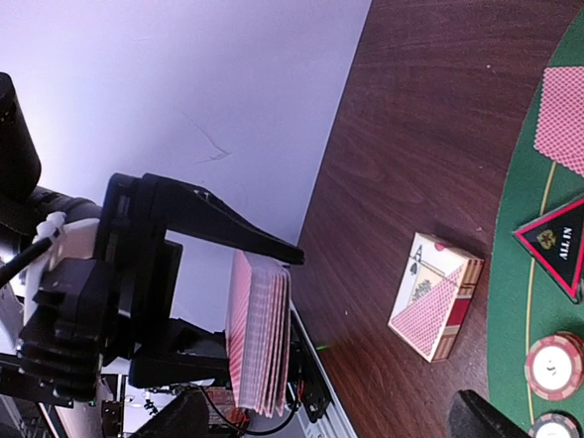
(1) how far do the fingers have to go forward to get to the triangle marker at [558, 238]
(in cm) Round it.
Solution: The triangle marker at [558, 238]: 9 centimetres.
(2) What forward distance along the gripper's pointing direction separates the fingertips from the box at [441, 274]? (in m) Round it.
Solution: Roughly 0.15 metres.
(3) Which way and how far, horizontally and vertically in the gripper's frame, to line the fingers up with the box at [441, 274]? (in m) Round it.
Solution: Move the gripper 0.09 metres right and 0.04 metres down.
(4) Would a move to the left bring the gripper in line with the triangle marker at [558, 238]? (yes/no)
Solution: no
